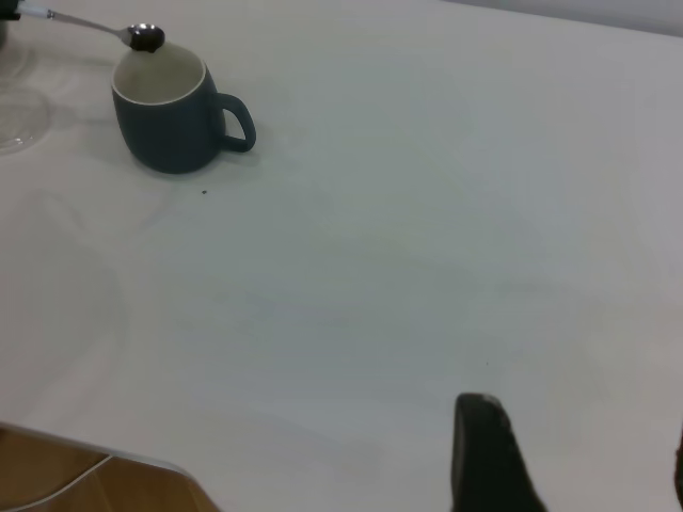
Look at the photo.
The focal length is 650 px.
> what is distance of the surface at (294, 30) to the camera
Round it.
The surface at (294, 30) sits about 69 centimetres away.
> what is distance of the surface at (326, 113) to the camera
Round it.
The surface at (326, 113) sits about 63 centimetres away.
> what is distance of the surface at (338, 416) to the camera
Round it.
The surface at (338, 416) sits about 47 centimetres away.
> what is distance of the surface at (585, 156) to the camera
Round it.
The surface at (585, 156) sits about 59 centimetres away.
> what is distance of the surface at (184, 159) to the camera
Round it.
The surface at (184, 159) sits about 58 centimetres away.
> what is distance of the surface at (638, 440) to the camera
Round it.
The surface at (638, 440) sits about 46 centimetres away.
